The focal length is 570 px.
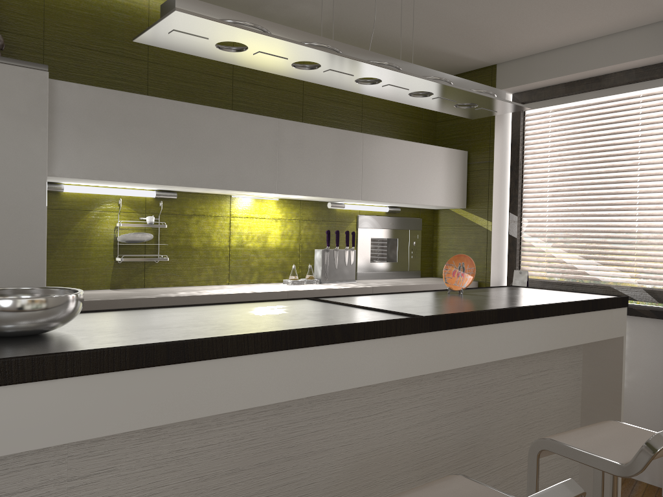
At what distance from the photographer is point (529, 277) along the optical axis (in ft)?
40.7

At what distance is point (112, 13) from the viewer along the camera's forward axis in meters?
3.02

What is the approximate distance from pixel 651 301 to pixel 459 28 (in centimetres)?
202

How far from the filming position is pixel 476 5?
123 inches

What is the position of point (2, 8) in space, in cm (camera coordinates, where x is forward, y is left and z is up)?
(270, 155, 113)

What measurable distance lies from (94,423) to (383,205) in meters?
3.17

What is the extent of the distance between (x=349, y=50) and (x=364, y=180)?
1687mm

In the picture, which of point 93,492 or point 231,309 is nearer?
point 93,492

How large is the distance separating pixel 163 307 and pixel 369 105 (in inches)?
103

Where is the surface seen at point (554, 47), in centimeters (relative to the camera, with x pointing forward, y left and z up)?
(376, -146, 132)

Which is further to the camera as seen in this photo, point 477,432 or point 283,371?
point 477,432

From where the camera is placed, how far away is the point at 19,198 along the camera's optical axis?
2.36m

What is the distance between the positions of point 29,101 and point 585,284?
11.0 ft

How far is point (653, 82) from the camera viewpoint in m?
3.49

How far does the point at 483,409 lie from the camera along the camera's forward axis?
2464mm

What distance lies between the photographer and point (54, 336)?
143 centimetres

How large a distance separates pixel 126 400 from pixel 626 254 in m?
3.30

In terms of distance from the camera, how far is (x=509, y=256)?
425cm

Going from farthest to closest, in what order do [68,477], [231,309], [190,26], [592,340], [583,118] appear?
1. [583,118]
2. [592,340]
3. [231,309]
4. [190,26]
5. [68,477]

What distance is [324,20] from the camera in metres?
3.38

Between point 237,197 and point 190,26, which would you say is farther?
point 237,197

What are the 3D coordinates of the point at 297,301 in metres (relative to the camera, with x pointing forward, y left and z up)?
(2.29, 0.14, -0.21)

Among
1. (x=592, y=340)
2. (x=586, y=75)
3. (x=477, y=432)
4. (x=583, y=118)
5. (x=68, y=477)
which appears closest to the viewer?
(x=68, y=477)
